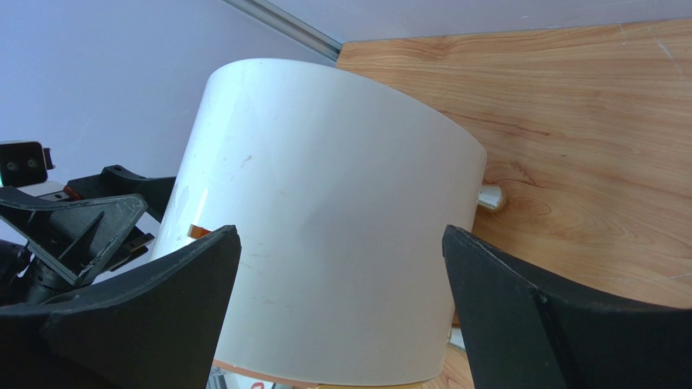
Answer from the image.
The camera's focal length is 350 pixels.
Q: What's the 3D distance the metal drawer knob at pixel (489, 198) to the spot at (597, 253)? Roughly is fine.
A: About 0.09 m apart.
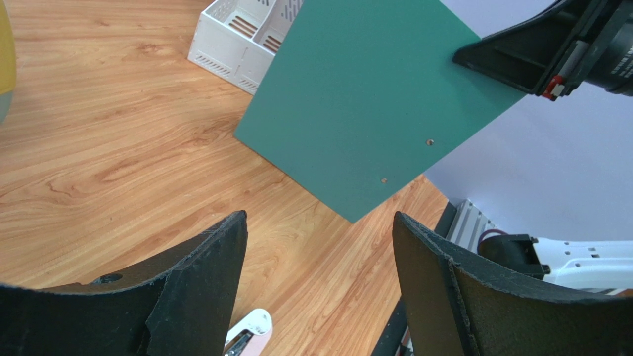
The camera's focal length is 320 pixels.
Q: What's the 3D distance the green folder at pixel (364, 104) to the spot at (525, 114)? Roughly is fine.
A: About 0.46 m apart.
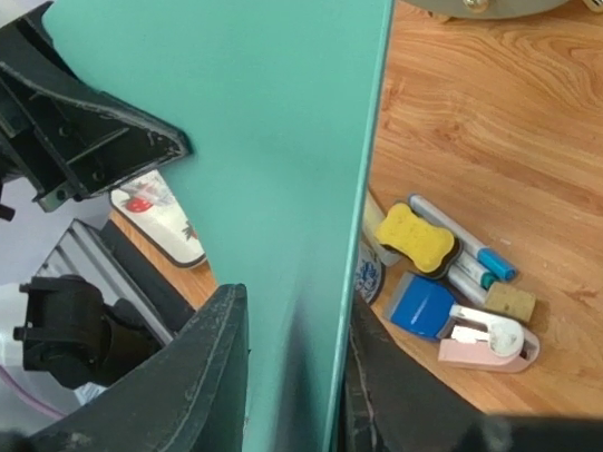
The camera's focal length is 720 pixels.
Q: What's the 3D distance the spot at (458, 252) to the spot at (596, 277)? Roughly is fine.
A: About 0.10 m apart.
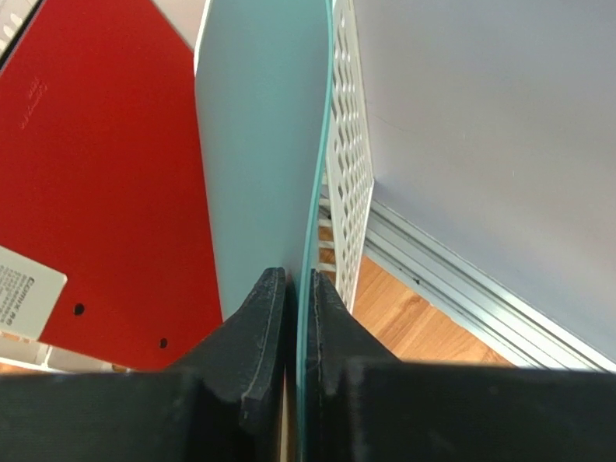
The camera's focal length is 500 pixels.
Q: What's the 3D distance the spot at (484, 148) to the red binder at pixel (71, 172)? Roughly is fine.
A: About 0.27 m apart.
